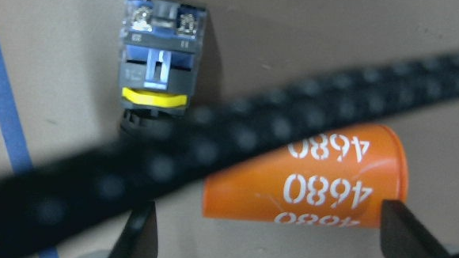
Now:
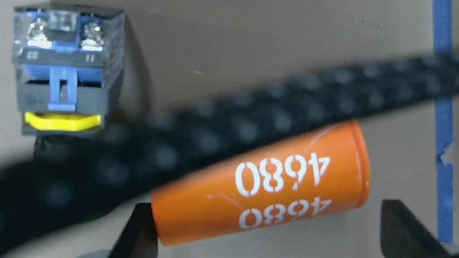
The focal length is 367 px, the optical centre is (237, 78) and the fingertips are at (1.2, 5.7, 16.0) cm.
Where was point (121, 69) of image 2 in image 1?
[200, 57]
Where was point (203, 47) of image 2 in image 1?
[273, 44]
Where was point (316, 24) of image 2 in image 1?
[381, 30]
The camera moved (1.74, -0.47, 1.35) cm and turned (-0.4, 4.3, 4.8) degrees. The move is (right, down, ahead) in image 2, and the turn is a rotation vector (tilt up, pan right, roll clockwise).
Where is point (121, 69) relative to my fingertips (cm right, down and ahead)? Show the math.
Match in image 1: (200, 57)
Lens distortion: small
With the camera's turn undone = (200, 57) rotated by (0.4, -4.3, -4.8) degrees = (170, 59)
Shift in x = 170 - 121 = 49 px
Pixels from centre = 170 - 237 = -67 px
Depth = (focal length · move right - pixels from centre · move ahead) / shift = (367 · 1.74 - (-67) · 1.35) / 49 = (638.58 - (-90.45)) / 49 = 729.03 / 49 = 14.9 cm
Right of the camera = (x - centre x) · depth / focal length = (121 - 237) · 14.9 / 367 = -4.7 cm
Down from the camera = (y - centre y) · depth / focal length = (69 - 78) · 14.9 / 367 = -0.4 cm
Offset = (right, down, depth) - fingertips = (-4.7, -0.4, 14.9) - (1.2, 5.7, 16.0) = (-5.9, -6.1, -1.1) cm
Would the fingertips close on that exact spot? no
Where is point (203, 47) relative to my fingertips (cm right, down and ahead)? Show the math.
Match in image 1: (273, 44)
Lens distortion: small
With the camera's turn undone = (273, 44) rotated by (0.4, -4.3, -4.8) degrees = (242, 40)
Shift in x = 242 - 203 = 39 px
Pixels from centre = 242 - 237 = 5 px
Depth = (focal length · move right - pixels from centre · move ahead) / shift = (367 · 1.74 - 5 · 1.35) / 39 = (638.58 - 6.75) / 39 = 631.83 / 39 = 16.2 cm
Right of the camera = (x - centre x) · depth / focal length = (203 - 237) · 16.2 / 367 = -1.5 cm
Down from the camera = (y - centre y) · depth / focal length = (47 - 78) · 16.2 / 367 = -1.4 cm
Offset = (right, down, depth) - fingertips = (-1.5, -1.4, 16.2) - (1.2, 5.7, 16.0) = (-2.7, -7.1, 0.2) cm
Would the fingertips close on that exact spot? no
